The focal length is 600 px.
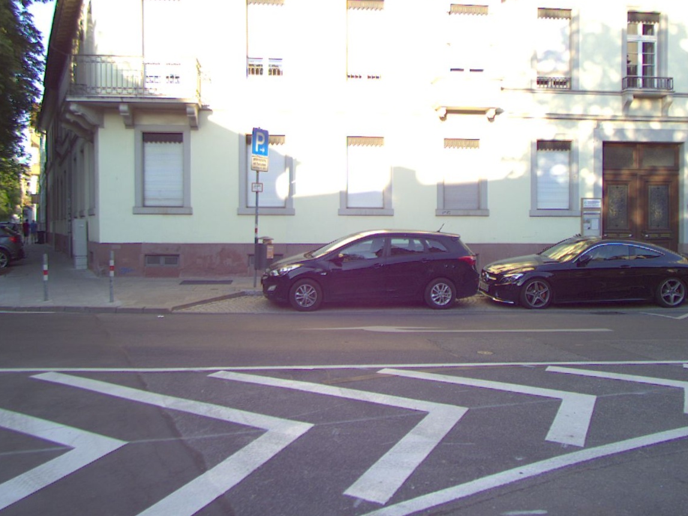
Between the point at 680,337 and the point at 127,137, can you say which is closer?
the point at 680,337

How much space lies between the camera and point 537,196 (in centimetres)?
1663

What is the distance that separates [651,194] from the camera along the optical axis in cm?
1734

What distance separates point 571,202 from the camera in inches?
669

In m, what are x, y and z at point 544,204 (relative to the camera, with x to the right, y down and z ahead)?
(5.65, -1.47, 16.90)

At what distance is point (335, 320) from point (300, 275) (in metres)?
1.70

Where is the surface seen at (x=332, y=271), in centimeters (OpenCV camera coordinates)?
(-22, 25, 1140)

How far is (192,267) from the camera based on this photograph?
51.0 feet

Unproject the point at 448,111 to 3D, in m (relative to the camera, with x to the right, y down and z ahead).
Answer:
(2.86, -3.84, 16.16)

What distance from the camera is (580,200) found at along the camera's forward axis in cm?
1680

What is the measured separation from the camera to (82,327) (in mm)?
8851

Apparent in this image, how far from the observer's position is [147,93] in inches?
605

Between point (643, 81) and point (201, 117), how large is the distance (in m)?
12.5

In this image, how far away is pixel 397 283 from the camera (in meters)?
11.6

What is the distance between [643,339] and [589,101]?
1031cm

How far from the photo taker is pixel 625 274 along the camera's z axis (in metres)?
12.1

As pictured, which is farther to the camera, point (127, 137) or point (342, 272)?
point (127, 137)

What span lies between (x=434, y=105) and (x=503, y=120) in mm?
2024

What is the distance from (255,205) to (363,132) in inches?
137

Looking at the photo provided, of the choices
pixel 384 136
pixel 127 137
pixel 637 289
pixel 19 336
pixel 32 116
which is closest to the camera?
pixel 19 336

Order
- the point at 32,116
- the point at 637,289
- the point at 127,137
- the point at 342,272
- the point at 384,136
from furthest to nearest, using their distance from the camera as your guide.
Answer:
the point at 32,116, the point at 384,136, the point at 127,137, the point at 637,289, the point at 342,272

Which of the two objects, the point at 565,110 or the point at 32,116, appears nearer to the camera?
the point at 565,110

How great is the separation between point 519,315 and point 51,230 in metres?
33.4
